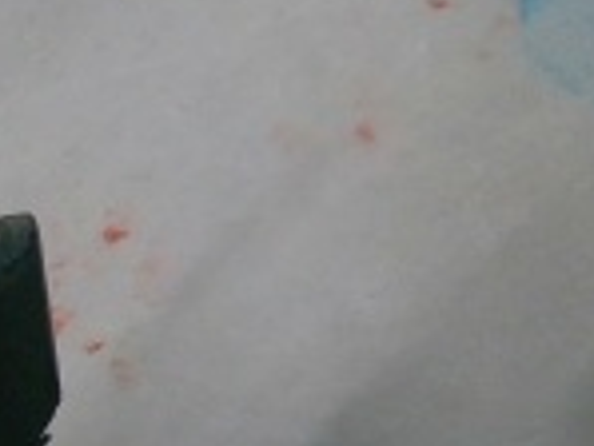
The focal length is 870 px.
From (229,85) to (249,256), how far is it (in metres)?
0.037

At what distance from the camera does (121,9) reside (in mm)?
181

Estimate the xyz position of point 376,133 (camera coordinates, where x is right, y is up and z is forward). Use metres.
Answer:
(0.013, 0.014, 0.145)

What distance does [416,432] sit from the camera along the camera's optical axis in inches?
4.55

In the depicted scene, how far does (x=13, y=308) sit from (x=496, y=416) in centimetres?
6.4

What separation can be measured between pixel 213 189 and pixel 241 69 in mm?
26

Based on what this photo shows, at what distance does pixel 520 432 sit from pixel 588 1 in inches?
2.98

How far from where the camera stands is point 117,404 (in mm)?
132

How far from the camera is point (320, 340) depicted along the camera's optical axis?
0.128 m

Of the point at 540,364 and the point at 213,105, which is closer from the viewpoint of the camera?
the point at 540,364

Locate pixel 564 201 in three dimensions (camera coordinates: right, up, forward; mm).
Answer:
(40, 3, 128)

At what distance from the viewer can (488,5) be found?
153 mm

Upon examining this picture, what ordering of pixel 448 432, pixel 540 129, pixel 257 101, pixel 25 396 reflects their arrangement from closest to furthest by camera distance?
pixel 25 396 < pixel 448 432 < pixel 540 129 < pixel 257 101

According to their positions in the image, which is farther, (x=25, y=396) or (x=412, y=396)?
(x=412, y=396)

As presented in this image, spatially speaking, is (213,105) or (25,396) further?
(213,105)

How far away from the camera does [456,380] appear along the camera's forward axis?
118 mm

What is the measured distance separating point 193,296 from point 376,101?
1.78 inches

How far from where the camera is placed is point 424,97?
0.146 meters

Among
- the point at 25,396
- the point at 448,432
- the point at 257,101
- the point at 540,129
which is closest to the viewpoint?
the point at 25,396

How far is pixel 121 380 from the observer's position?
0.440 ft

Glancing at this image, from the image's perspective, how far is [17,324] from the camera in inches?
3.27

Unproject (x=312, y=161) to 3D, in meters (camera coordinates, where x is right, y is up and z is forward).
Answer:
(0.003, 0.010, 0.146)

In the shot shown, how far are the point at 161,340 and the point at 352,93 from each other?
0.053 metres
